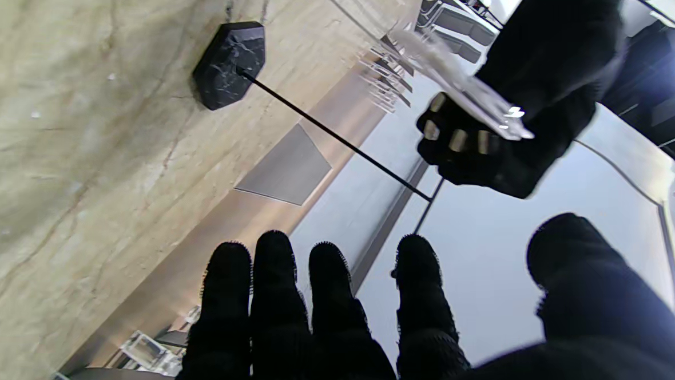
Q: What depth would a depth sensor at the camera report for the point at (183, 345)? [inches] Round it. Return JSON.
A: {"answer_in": 20}
Q: What depth would a depth sensor at the camera report for the point at (372, 277)? [inches] Round it. Return JSON.
A: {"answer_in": 26}
Q: What depth would a depth sensor at the camera report for the point at (311, 162)? [inches] Round it. Return JSON.
A: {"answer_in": 28}
Q: What depth would a depth sensor at the camera report for the point at (79, 97)? [inches] Round it. Return JSON.
A: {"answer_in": 8}
Q: What depth would a depth sensor at the camera report for the point at (180, 219)? [inches] Round it. Return JSON.
A: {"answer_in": 18}
